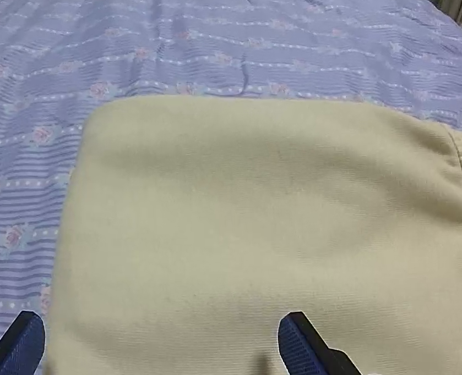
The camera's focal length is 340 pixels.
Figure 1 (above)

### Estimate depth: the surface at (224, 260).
14.8 centimeters.

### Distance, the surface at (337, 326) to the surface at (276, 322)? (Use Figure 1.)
2.9 centimeters.

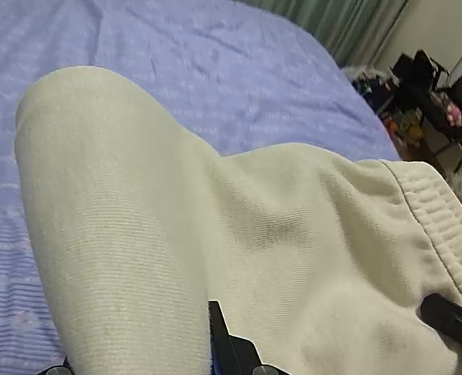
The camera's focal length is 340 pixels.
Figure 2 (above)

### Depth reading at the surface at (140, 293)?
7.9 centimeters.

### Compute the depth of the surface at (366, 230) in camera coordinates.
18.5 centimeters.

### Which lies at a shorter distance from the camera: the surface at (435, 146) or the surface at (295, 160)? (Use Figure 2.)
The surface at (295, 160).

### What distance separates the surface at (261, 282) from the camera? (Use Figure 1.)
14.2 centimeters.

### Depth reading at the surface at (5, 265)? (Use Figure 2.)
34.4 centimeters.

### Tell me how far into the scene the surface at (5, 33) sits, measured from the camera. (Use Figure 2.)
67.0 centimeters.

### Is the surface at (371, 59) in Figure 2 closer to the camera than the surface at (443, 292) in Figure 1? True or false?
False.

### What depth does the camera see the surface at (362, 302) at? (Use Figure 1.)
14.5 centimeters.

